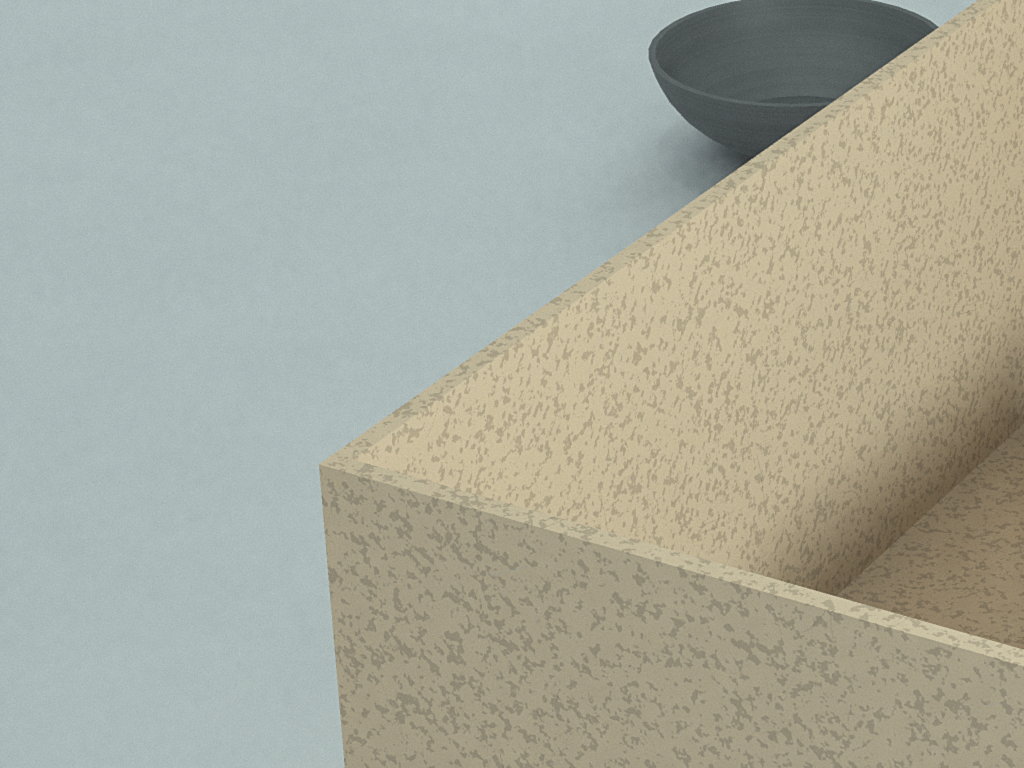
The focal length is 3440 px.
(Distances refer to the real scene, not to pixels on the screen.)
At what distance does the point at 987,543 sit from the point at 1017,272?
100 millimetres

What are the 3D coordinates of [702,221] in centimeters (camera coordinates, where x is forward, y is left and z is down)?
(98.2, -5.4, -4.6)

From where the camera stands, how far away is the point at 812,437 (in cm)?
107.2

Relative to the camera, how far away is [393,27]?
1.591m

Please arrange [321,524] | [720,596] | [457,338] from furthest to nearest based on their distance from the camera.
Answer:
[457,338], [321,524], [720,596]

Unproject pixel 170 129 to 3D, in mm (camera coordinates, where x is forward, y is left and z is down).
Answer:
(1495, 148, -111)

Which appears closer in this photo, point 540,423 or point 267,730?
point 540,423

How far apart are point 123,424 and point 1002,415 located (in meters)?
0.316

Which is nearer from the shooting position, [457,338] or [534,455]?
[534,455]

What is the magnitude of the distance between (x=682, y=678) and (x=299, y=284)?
0.557 metres

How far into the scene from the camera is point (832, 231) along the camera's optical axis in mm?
1052

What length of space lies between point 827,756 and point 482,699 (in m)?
0.099

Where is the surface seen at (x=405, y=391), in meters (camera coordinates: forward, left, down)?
(1.262, 0.039, 0.003)

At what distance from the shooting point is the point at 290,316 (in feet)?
4.341

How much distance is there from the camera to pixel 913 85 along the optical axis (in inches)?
42.40

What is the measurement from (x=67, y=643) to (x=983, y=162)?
338 millimetres

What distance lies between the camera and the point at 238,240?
4.555ft

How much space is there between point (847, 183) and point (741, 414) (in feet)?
0.270

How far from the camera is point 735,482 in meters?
1.035

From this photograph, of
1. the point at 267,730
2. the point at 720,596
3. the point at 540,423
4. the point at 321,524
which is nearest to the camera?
the point at 720,596

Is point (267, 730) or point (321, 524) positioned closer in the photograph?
point (267, 730)

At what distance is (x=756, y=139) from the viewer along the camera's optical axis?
140.1 cm

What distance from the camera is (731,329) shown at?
1011 millimetres
